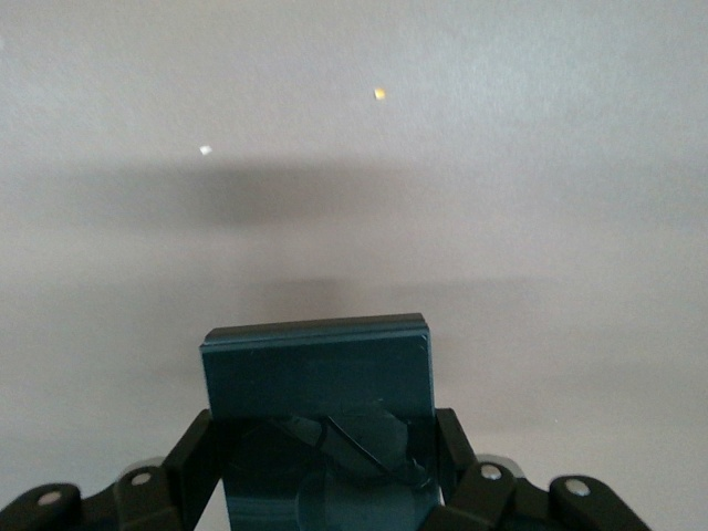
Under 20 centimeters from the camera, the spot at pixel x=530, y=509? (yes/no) yes
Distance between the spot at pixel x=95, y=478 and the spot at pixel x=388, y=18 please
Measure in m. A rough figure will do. 0.29 meters
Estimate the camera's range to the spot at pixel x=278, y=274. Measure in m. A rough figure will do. Around 0.21 meters.
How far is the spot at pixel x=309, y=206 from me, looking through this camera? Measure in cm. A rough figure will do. 20 centimeters.
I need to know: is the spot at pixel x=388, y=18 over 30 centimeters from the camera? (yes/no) no
